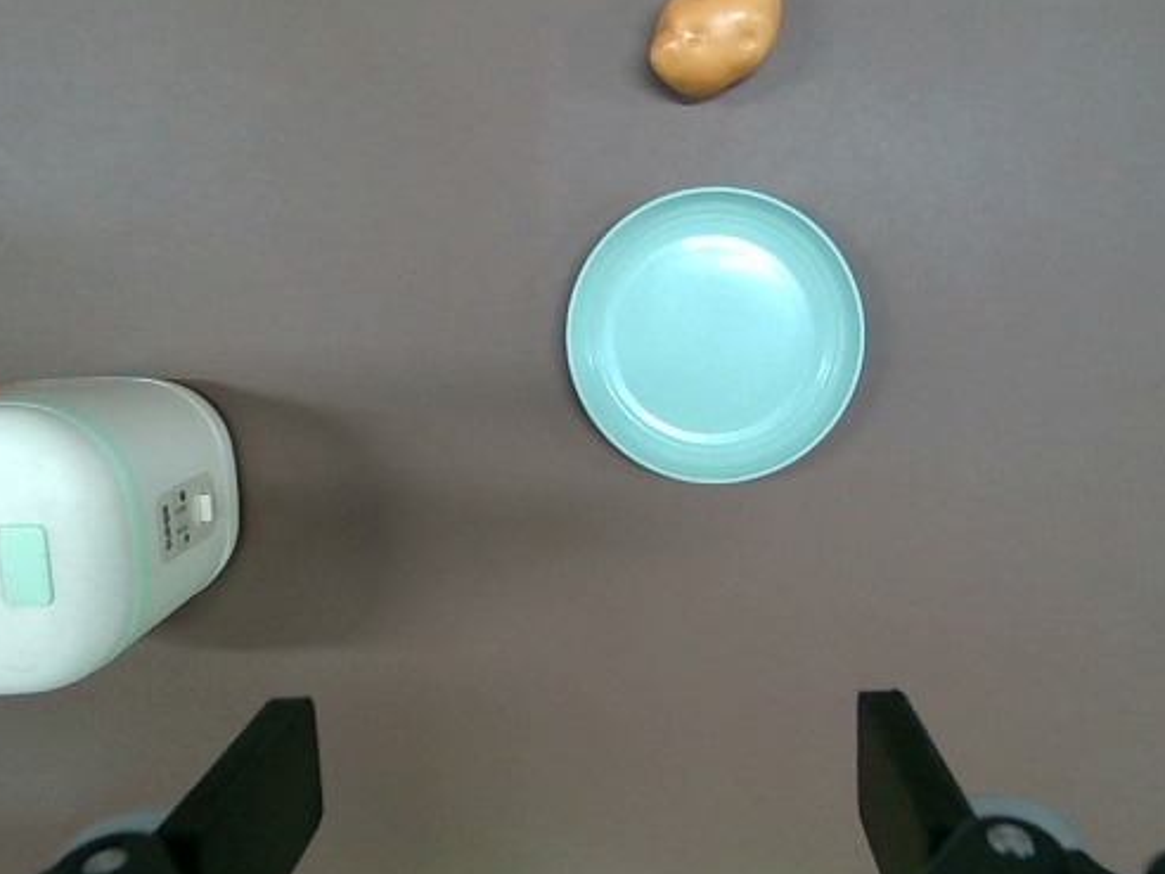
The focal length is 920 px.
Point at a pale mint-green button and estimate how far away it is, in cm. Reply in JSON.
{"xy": [20, 541], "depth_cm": 47.2}
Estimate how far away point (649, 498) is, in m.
0.65
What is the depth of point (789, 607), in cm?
65.4
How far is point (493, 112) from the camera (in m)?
0.62
